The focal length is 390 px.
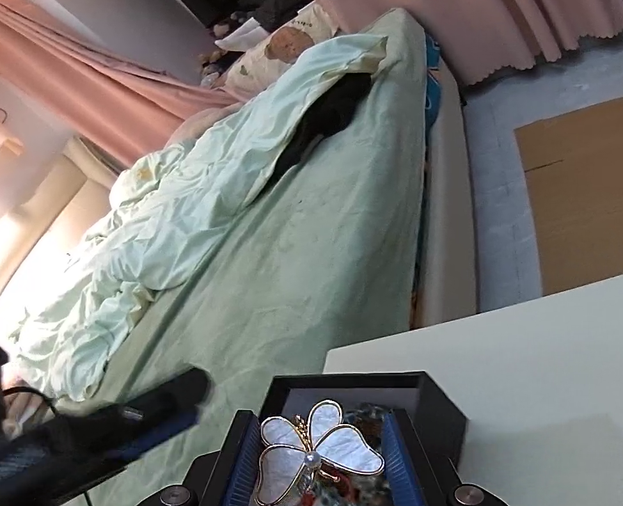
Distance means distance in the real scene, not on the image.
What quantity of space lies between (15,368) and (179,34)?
6.567 ft

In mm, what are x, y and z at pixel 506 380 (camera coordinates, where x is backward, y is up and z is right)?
(-189, -66, 107)

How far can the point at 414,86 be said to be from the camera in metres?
0.798

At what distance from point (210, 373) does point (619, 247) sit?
0.763 metres

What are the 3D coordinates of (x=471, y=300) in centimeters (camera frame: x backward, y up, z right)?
(-63.4, -7.5, 27.4)

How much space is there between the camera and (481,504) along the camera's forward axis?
0.065 m

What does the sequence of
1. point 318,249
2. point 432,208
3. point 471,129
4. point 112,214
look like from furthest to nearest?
1. point 112,214
2. point 471,129
3. point 432,208
4. point 318,249

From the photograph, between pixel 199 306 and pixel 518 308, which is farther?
pixel 199 306

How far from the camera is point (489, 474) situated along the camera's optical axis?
0.520 ft

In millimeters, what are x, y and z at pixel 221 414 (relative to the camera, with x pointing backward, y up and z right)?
(-338, -148, -85)

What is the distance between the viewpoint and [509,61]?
1216 mm

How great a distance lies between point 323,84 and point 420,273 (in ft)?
1.250

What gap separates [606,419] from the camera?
0.444 ft

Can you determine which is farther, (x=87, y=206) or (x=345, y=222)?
(x=87, y=206)

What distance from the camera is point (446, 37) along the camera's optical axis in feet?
4.068

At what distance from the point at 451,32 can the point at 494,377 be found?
141.4 centimetres

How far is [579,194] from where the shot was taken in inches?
30.19

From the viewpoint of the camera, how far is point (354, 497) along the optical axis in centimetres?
16.2

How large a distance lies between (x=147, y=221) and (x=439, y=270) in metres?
0.856

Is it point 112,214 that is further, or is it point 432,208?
point 112,214

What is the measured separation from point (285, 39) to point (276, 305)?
1.485 m

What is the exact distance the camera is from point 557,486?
0.431 ft

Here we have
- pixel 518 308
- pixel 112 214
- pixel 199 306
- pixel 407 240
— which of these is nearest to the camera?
pixel 518 308
